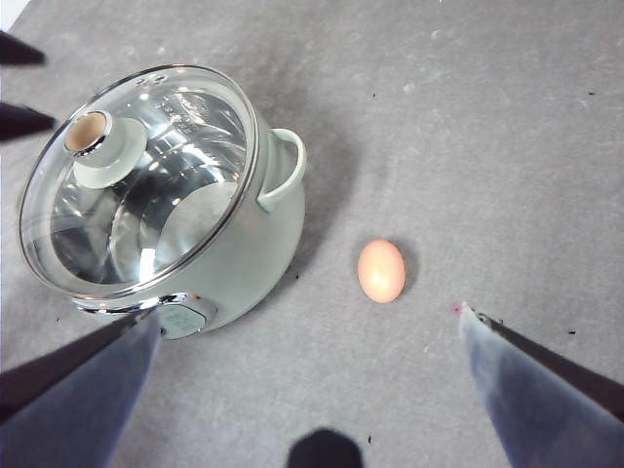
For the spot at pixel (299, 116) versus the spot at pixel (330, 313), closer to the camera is the spot at pixel (330, 313).
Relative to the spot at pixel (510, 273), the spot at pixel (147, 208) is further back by 10cm.
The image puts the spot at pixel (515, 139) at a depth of 44cm.
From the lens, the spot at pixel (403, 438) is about 36cm away.
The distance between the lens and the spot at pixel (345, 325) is 42cm.
